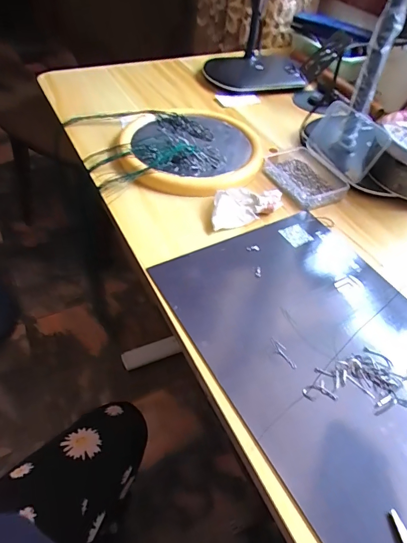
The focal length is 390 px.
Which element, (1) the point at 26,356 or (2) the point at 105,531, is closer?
(2) the point at 105,531

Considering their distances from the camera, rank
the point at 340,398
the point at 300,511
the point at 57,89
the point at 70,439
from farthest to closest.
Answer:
the point at 57,89 > the point at 70,439 > the point at 340,398 > the point at 300,511

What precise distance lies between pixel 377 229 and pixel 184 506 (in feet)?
2.751

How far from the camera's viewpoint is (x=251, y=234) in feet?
1.366

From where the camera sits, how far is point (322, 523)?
0.802 ft

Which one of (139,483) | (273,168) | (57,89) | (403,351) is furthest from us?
(139,483)

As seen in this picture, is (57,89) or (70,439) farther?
(57,89)

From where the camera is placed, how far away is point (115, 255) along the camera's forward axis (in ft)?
4.768

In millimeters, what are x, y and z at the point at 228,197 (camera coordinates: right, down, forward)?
(27, -80, 427)

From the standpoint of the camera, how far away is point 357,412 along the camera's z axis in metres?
0.292

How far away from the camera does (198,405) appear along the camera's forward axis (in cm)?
108.3

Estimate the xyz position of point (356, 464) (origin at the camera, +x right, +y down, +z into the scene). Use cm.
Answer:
(10.4, 13.1, 26.7)

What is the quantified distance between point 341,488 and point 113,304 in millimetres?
1133

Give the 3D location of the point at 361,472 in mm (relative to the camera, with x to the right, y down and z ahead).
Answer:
(106, 134, 263)

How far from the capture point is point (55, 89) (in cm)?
66.6

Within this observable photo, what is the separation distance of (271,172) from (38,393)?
95.6 centimetres

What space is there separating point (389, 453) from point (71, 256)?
53.67 inches

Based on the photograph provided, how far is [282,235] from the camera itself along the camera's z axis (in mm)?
420

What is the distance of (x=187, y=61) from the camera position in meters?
0.752

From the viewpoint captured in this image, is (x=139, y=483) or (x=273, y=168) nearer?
(x=273, y=168)

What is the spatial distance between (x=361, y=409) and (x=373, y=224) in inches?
9.24

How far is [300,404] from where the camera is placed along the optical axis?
29.1 cm

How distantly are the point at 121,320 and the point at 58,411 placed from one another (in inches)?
13.95
